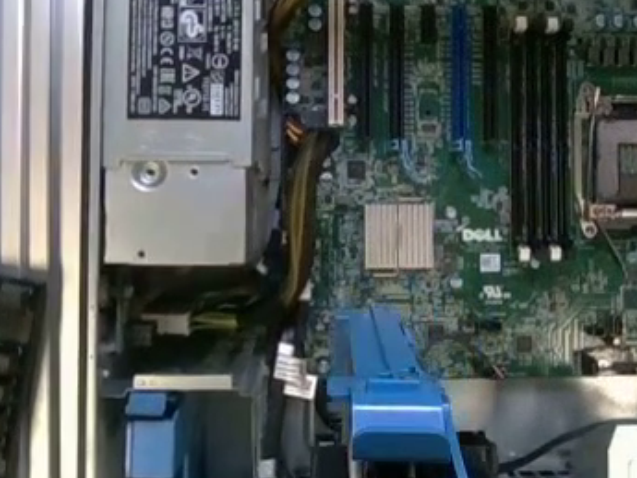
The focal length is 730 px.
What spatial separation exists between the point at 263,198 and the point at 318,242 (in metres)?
0.101

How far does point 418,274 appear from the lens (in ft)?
1.552

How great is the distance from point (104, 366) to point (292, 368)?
0.383ft

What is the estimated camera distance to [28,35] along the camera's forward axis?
48.1cm

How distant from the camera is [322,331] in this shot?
1.545ft

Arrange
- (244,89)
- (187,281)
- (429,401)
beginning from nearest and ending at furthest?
(429,401) < (244,89) < (187,281)

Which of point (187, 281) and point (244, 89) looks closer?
point (244, 89)

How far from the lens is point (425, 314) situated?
0.474 meters

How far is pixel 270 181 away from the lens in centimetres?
42.1

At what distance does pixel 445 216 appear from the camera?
1.550 feet

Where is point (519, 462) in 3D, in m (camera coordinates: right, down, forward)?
(0.123, 0.136, 0.450)

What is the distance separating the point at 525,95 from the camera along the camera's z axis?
0.472 meters

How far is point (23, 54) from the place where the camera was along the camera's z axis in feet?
1.577

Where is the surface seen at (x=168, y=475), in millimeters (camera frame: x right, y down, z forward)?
(-67, 106, 337)

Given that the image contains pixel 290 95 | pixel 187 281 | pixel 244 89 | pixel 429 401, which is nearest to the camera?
pixel 429 401

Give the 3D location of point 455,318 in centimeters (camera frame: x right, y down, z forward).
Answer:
(8.9, 5.1, 47.4)

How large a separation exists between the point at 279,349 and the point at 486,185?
6.81 inches

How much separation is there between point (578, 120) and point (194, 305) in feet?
0.906

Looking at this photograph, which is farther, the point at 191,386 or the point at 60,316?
the point at 60,316

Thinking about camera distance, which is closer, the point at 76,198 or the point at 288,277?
the point at 288,277

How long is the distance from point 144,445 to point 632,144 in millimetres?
356

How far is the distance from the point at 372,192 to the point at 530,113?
0.118 m

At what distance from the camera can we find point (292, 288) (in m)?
0.399
